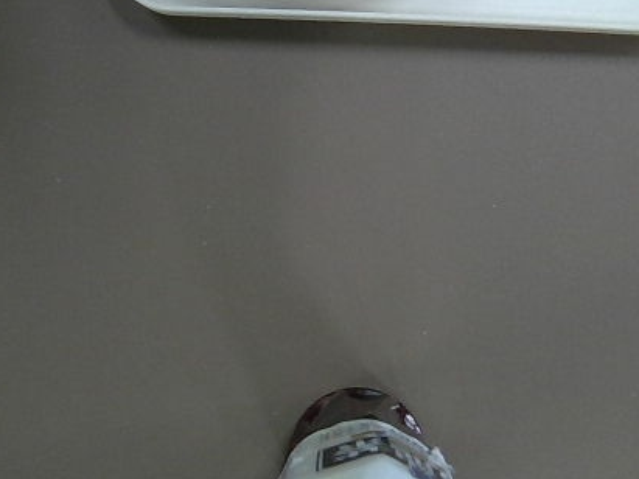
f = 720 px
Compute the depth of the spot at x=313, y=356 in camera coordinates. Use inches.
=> approximately 13.8 inches
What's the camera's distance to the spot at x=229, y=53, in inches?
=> approximately 14.4 inches
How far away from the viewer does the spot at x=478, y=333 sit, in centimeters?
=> approximately 34.8 centimeters
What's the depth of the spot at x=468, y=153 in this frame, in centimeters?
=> approximately 35.6 centimeters
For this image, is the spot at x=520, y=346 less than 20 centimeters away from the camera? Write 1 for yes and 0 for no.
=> 0
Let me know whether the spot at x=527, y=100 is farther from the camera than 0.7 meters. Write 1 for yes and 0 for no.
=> 0
